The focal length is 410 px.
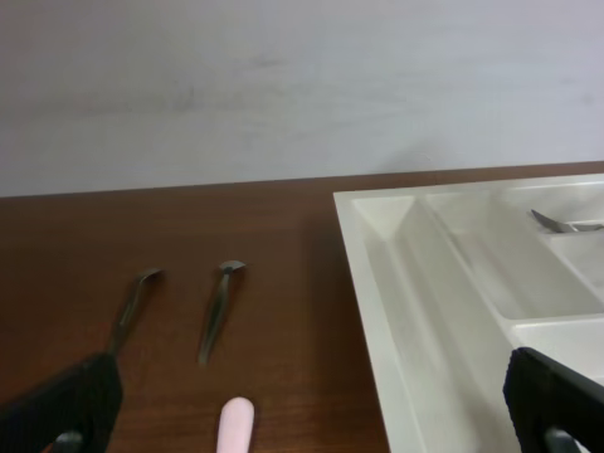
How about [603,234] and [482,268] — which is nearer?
[603,234]

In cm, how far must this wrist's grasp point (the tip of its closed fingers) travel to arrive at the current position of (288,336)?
26.2

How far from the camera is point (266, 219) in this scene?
0.530 metres

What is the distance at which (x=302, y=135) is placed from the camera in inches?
23.49

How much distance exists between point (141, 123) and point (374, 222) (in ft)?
1.193

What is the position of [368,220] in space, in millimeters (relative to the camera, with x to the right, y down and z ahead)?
(73, -6, 452)

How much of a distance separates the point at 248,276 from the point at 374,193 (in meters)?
0.164

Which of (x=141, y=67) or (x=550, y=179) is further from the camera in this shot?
(x=141, y=67)

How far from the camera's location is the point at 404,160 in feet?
2.022

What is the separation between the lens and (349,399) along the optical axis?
291mm

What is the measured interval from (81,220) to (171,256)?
7.04 inches

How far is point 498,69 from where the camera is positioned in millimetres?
552

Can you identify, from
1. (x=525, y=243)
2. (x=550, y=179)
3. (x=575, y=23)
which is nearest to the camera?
(x=525, y=243)

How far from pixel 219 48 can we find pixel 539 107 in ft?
1.501

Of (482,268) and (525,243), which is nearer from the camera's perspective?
(525,243)

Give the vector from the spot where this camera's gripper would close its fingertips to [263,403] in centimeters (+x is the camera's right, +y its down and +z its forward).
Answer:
(-3.0, 9.3, 19.8)

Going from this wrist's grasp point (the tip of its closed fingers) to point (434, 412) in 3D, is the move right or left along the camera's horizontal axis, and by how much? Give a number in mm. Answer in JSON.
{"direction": "right", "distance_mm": 91}

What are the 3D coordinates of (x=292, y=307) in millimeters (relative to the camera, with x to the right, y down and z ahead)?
(-9, 76, 382)

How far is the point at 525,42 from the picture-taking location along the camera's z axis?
53.5 centimetres

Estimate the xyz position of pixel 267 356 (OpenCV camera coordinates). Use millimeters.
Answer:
(-28, 106, 332)

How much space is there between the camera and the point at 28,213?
58.7 centimetres

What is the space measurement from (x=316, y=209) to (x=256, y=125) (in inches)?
6.12

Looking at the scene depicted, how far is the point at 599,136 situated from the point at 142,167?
0.690 metres

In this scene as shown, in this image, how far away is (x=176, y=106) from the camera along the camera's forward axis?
1.886ft

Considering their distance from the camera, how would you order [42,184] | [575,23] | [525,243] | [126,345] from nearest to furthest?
[126,345], [525,243], [575,23], [42,184]

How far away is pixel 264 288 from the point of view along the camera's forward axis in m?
0.409

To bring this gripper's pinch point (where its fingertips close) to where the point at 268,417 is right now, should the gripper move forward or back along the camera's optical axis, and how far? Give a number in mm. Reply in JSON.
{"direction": "forward", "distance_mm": 188}
